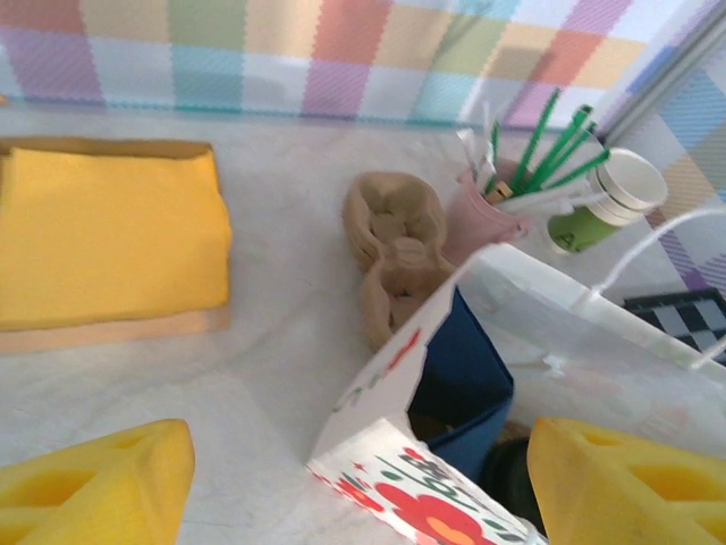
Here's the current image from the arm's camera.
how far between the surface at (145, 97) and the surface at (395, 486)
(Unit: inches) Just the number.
22.4
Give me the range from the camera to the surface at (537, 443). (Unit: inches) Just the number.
3.5
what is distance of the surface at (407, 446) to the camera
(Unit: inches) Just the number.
8.7
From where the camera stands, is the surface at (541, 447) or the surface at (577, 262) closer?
surface at (541, 447)
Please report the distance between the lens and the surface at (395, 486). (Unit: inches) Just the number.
11.4
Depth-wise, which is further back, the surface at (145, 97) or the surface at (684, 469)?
surface at (145, 97)
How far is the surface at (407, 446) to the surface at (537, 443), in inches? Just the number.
5.5
